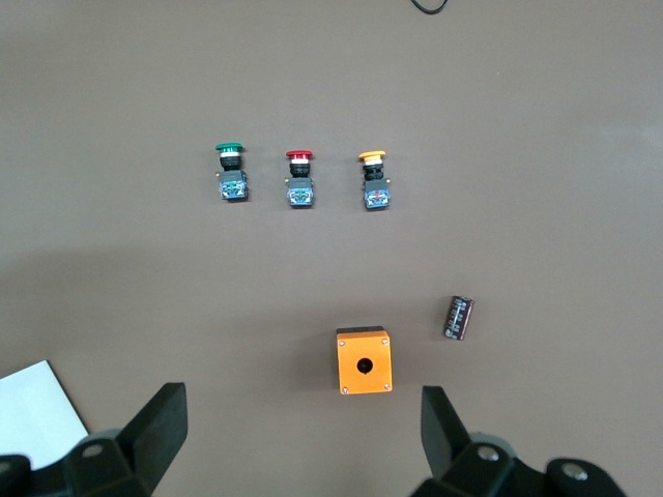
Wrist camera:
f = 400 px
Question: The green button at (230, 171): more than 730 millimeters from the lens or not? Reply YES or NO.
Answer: NO

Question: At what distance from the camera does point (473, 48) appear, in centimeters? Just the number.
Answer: 58.8

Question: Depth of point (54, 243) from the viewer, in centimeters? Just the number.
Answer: 59.5

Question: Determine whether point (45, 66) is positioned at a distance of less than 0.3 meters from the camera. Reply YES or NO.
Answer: NO

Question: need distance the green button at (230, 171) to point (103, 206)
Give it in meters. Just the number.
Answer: 0.205

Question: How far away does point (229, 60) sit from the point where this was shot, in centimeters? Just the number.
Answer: 58.3

